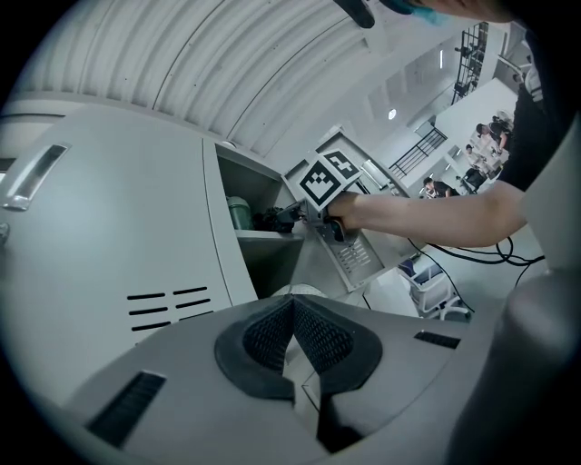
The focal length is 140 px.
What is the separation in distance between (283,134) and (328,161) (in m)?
1.58

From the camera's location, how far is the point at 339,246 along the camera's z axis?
0.35 m

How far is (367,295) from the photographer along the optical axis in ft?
1.12

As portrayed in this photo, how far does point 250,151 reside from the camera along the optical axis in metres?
1.41

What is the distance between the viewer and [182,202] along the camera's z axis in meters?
0.14

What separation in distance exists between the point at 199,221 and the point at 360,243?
34.8 cm

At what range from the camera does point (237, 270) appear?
0.14 m

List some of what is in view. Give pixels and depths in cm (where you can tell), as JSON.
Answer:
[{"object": "green bottle", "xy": [238, 213], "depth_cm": 33.5}, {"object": "open locker", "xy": [108, 235]}]

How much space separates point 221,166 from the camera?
1.062 ft

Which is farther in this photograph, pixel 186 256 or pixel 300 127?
pixel 300 127

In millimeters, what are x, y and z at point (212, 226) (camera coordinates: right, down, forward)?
(-96, -5, 152)

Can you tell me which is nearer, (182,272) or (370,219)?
(182,272)

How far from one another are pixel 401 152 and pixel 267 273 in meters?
4.39

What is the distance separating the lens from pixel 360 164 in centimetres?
37.0

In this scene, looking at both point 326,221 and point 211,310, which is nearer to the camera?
point 211,310

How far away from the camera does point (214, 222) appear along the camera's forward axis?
0.512 feet

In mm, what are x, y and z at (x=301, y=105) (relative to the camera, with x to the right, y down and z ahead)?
(103, -1332, 1161)

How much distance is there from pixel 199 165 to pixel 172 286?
196mm
